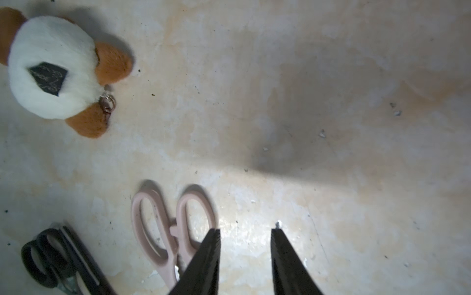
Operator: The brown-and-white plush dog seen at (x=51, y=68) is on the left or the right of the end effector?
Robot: Left
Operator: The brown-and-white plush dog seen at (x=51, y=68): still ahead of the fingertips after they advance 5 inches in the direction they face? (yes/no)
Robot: No
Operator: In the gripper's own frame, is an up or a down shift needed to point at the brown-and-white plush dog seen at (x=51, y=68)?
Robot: Up
